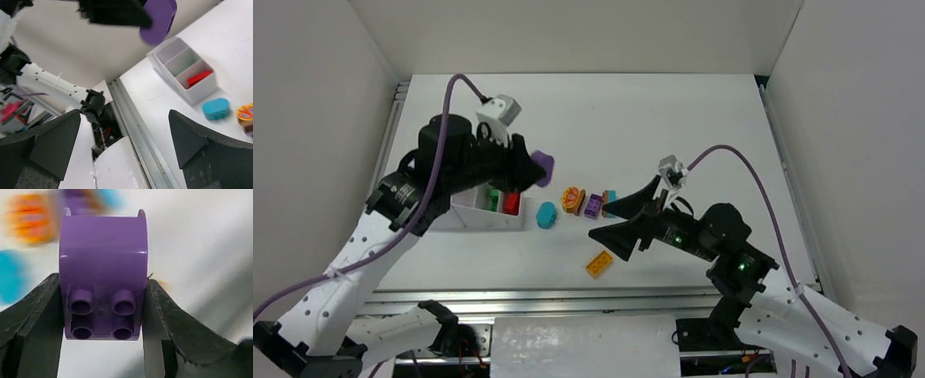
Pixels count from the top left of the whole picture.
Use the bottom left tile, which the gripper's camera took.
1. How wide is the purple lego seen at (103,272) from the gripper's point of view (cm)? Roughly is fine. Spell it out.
three centimetres
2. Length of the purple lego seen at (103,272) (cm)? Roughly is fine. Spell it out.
five centimetres
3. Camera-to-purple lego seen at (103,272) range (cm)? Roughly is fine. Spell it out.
thirteen centimetres
